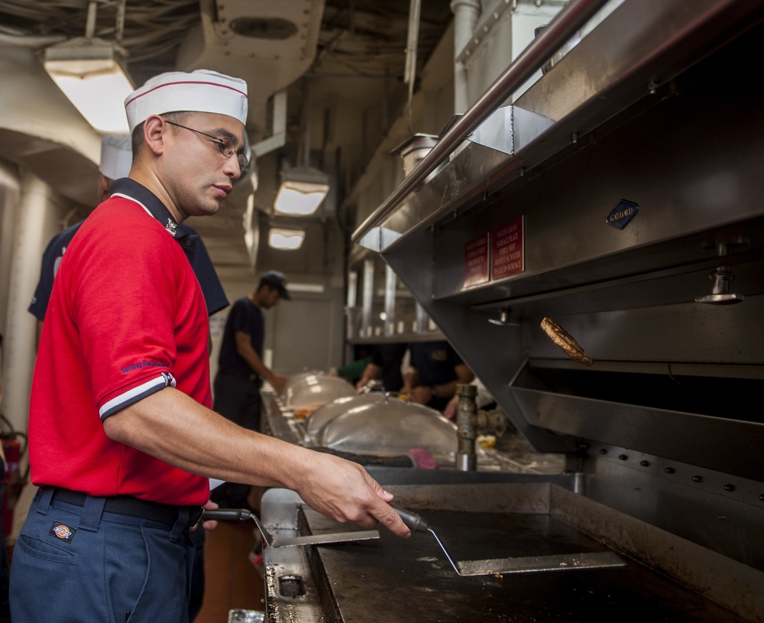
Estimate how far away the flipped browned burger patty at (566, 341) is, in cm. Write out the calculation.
Endpoints: (542, 319), (589, 365)
Real size ≈ 16.0 cm
Size in pixels = sqrt((589 - 542)^2 + (365 - 319)^2) = 66 px
Focal length ≈ 650 px
Distance from the camera = focal length * real size / size in pixels = 650 * 16.0 / 66 = 157.6 cm
